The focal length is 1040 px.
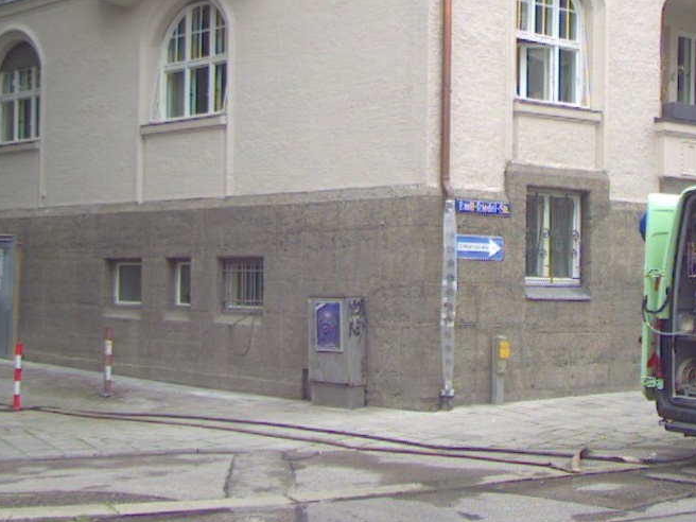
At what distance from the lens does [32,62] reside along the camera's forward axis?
65.2 ft

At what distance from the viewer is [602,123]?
15405mm

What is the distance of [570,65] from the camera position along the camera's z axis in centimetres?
1542

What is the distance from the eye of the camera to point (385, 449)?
10066mm

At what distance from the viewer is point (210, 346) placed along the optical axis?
52.3ft

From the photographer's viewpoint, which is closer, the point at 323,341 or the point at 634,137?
the point at 323,341

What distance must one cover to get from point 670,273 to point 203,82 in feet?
29.4

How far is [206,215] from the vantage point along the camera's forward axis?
16.1m

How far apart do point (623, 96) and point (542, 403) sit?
4.93m

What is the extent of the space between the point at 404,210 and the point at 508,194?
5.28ft

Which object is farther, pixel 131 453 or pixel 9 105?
pixel 9 105

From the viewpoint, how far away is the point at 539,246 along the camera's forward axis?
14.9m

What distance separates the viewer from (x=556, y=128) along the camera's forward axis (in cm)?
1487

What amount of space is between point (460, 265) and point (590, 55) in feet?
12.8

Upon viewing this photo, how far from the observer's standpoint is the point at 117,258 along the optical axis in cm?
1814

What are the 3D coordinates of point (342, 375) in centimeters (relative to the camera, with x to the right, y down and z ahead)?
(-7, 144, 1370)

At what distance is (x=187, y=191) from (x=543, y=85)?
18.6ft

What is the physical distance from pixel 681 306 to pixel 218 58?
8.99m

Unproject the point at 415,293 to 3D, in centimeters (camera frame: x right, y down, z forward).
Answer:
(88, 41, 1350)

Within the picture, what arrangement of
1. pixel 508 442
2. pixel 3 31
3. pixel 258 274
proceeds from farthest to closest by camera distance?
pixel 3 31
pixel 258 274
pixel 508 442

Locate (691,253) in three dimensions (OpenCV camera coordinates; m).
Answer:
(3.30, -0.07, 10.07)

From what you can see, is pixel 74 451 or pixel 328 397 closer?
pixel 74 451

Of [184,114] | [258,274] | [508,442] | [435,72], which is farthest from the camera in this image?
[184,114]
